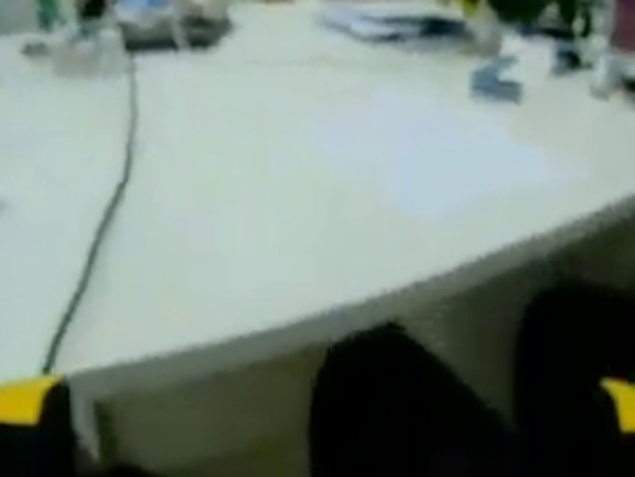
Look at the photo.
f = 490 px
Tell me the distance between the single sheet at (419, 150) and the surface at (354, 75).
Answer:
I get 26.5 cm.
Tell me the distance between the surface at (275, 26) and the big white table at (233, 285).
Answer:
I get 85.9 cm.
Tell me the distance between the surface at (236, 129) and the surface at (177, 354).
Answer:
I get 30.5 cm.
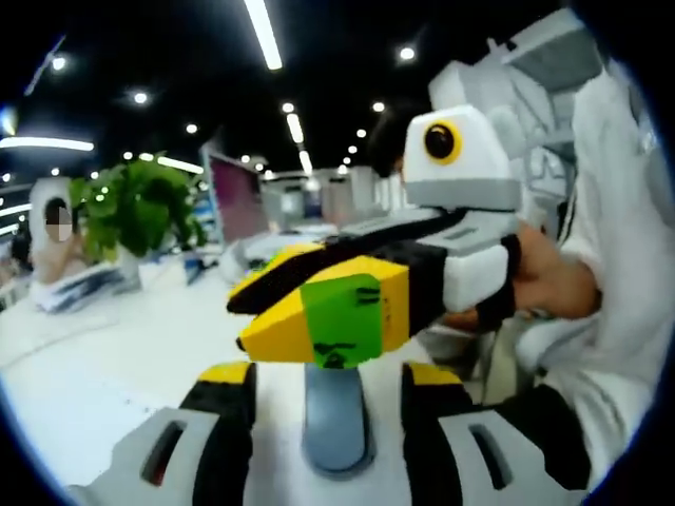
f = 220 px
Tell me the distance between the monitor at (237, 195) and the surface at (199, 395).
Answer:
I get 55.7 cm.
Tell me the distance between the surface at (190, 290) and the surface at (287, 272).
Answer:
I get 30.6 cm.
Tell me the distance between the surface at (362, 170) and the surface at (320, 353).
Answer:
I get 610.3 cm.
